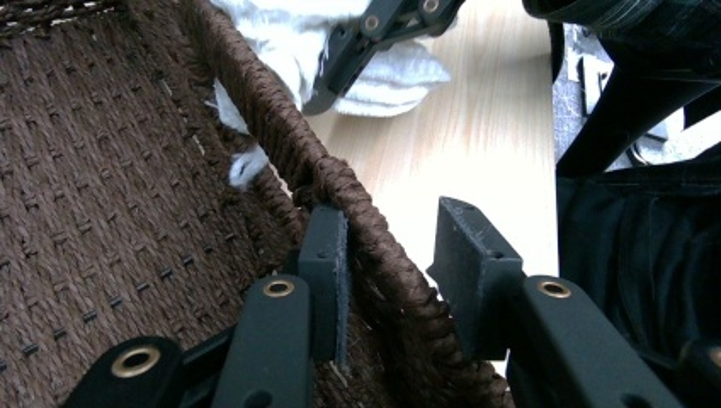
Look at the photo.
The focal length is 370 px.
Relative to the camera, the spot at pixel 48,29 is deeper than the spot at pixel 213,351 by 17 cm.
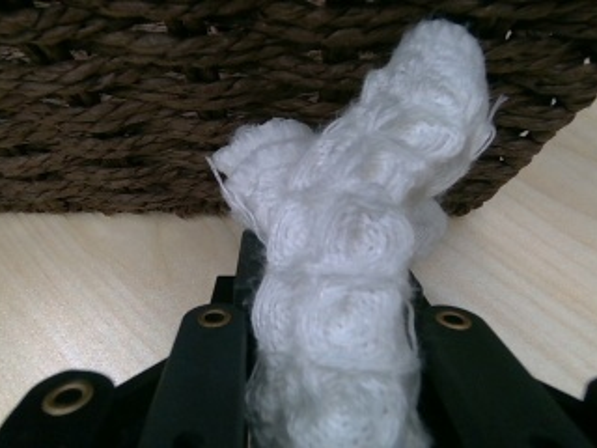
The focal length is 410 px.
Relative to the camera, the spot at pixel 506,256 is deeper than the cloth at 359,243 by 7 cm.
